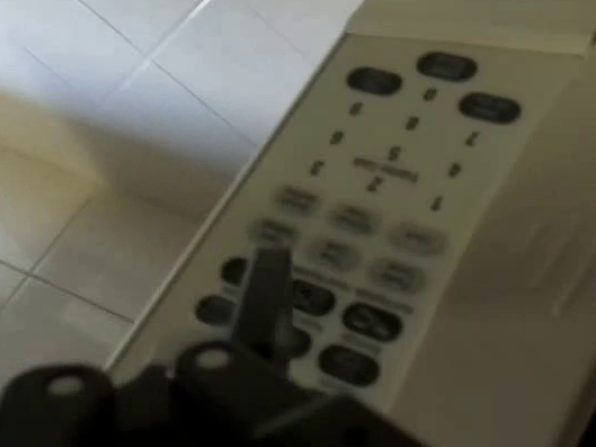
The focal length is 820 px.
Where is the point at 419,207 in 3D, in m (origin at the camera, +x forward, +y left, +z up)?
(0.211, -0.032, 0.004)

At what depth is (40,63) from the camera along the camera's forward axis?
547 mm

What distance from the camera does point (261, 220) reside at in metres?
0.222

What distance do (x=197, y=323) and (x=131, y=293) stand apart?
42.8cm

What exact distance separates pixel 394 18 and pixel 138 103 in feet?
0.987

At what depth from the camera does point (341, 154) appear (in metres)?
0.228

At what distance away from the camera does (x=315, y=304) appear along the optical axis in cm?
20.3

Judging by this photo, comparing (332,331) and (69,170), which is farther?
(69,170)

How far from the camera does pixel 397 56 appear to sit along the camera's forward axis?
9.62 inches

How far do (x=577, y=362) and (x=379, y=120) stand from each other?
0.101 m

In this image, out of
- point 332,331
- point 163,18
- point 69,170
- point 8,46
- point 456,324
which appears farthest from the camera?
point 69,170

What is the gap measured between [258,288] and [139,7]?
0.321 m

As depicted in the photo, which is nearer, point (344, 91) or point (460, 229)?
point (460, 229)

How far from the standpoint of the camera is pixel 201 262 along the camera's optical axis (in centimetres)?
21.9

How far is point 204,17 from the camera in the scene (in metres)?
0.404

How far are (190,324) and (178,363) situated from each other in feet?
0.306

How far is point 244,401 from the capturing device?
0.351ft

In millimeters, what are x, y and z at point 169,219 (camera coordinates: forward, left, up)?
(652, 100, 4)

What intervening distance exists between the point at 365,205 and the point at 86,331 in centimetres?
44.1

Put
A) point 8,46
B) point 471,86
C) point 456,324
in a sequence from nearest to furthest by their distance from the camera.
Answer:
1. point 456,324
2. point 471,86
3. point 8,46

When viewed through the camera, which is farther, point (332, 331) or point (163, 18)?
point (163, 18)

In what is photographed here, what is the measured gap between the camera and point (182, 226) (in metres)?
0.646

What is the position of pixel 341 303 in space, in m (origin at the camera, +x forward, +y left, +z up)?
(0.201, -0.011, -0.019)
